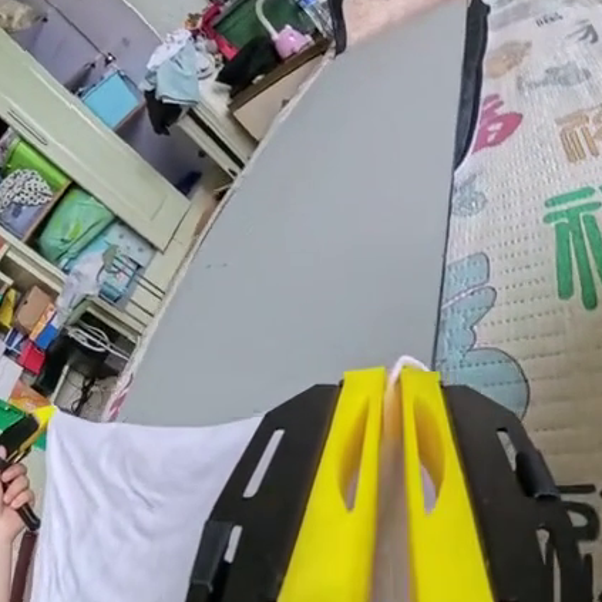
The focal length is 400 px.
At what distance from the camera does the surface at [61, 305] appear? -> About 156 cm.
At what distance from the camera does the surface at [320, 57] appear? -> About 151 cm.
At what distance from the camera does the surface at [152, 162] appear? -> About 282 cm.
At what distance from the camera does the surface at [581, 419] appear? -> About 16 cm.
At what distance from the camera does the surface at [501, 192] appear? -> About 30 cm.
